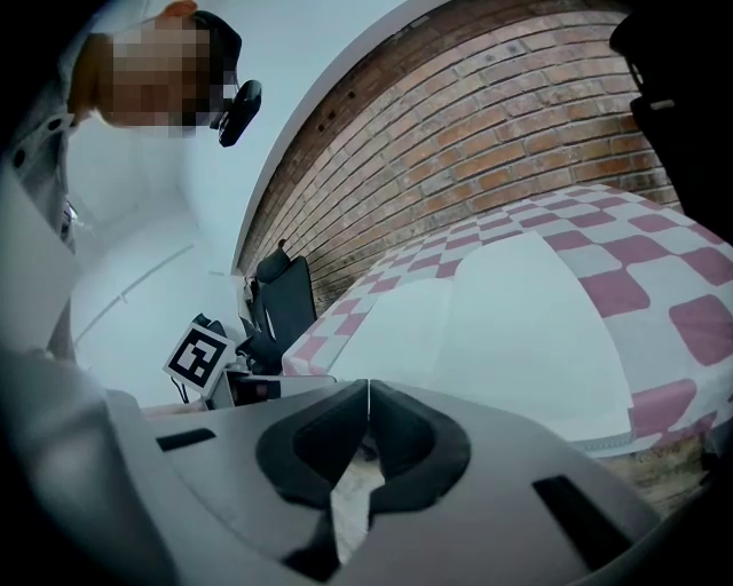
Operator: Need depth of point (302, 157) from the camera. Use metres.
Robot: 0.678
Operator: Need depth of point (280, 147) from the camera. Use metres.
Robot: 0.585
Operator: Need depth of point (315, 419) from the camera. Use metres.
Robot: 0.062
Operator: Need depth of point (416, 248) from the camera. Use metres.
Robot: 0.537
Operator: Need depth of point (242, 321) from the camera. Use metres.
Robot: 1.479
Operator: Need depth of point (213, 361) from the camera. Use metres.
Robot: 0.131
